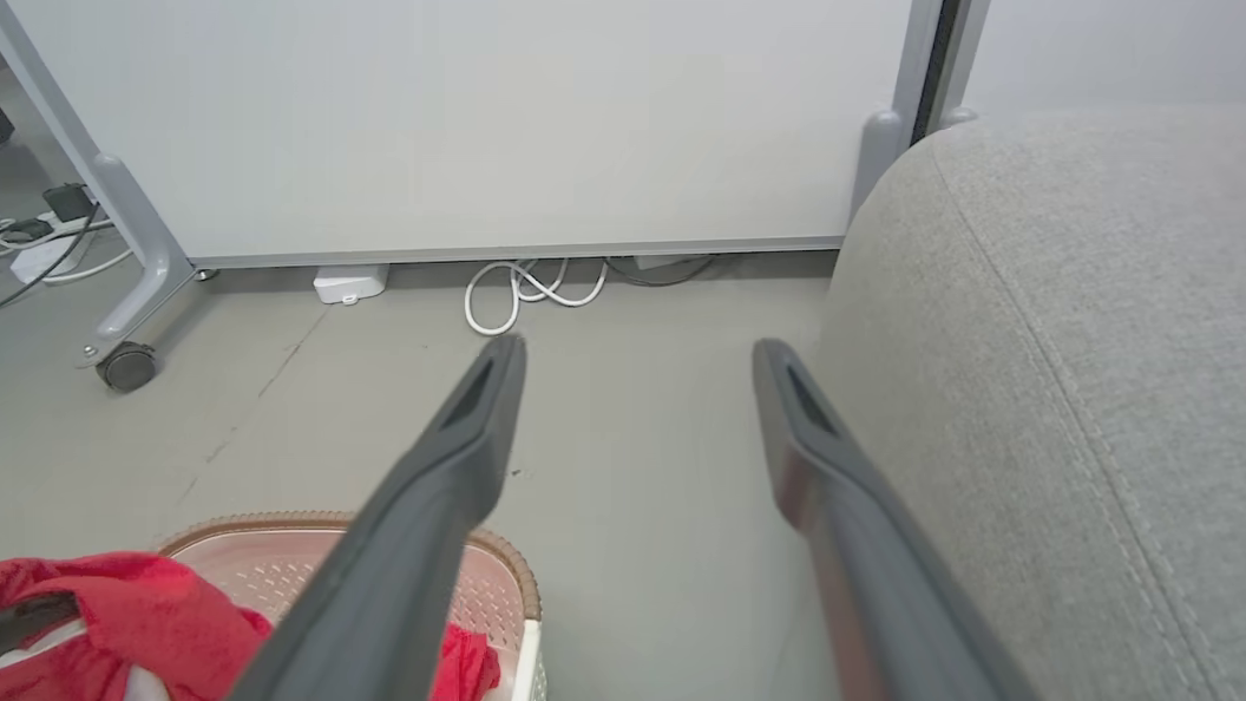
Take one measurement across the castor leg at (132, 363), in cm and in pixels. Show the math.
True span ≈ 6.8 cm
Endpoints: (107, 386), (151, 348)
Span in pixels = √((151 - 107)² + (386 - 348)²) = 58 px
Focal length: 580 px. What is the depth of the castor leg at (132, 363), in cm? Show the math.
Distance = focal length · true span / span in pixels = 580 · 6.8 / 58 = 68.0 cm
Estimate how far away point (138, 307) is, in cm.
73.4
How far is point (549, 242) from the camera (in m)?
0.763
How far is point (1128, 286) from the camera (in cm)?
21.7
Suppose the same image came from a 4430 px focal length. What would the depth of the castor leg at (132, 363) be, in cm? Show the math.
Distance = focal length · true span / span in pixels = 4430 · 6.8 / 58 = 519.4 cm
